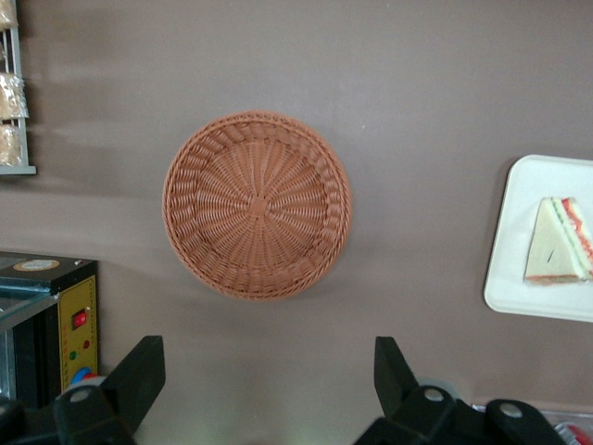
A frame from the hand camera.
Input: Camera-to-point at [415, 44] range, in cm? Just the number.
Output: 55.6
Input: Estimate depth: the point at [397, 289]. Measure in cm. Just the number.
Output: 62.6
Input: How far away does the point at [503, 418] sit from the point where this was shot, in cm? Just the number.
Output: 9.3
